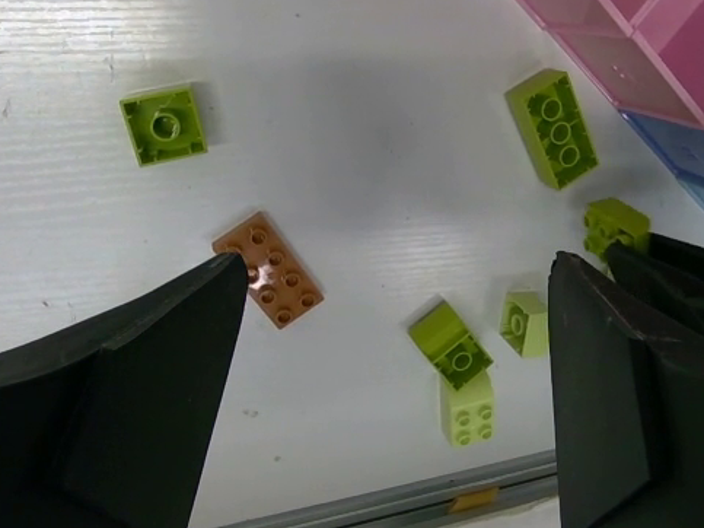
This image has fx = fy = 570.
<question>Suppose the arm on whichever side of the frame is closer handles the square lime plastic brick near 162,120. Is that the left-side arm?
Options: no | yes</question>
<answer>yes</answer>
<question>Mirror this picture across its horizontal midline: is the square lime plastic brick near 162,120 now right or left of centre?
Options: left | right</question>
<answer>left</answer>
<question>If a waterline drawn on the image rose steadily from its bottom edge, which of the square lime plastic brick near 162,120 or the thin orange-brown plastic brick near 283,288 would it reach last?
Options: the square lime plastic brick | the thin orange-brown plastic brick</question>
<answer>the square lime plastic brick</answer>
